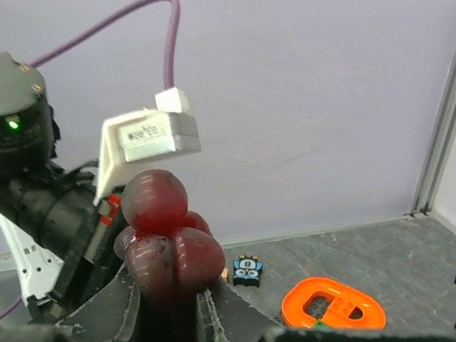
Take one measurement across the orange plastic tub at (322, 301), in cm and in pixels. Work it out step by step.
Real span ≈ 14.7 cm
Opposite edges: (282, 302), (378, 303)
Span in pixels = √((378 - 282)² + (303 - 302)²) = 96 px
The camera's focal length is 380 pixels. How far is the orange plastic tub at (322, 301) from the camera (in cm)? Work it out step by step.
Distance from the camera = focal length · real span / span in pixels = 380 · 14.7 / 96 = 58.2 cm
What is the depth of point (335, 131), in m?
0.773
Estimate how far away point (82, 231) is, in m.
0.243
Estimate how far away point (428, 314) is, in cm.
60.6
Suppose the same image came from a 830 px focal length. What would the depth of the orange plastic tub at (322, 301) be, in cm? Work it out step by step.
Distance from the camera = focal length · real span / span in pixels = 830 · 14.7 / 96 = 127.1 cm
